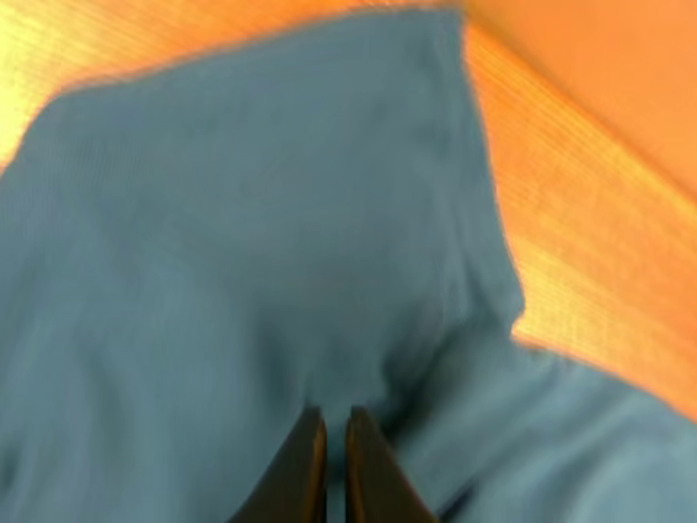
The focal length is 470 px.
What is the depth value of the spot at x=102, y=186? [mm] 171 millimetres
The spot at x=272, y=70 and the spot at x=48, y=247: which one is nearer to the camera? the spot at x=48, y=247
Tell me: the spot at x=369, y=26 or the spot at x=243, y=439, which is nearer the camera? the spot at x=243, y=439
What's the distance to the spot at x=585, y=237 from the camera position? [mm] 291 millimetres
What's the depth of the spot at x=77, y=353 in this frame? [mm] 165 millimetres
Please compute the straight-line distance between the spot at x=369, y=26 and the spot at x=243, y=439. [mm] 196 millimetres
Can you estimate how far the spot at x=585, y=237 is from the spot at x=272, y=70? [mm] 210 millimetres
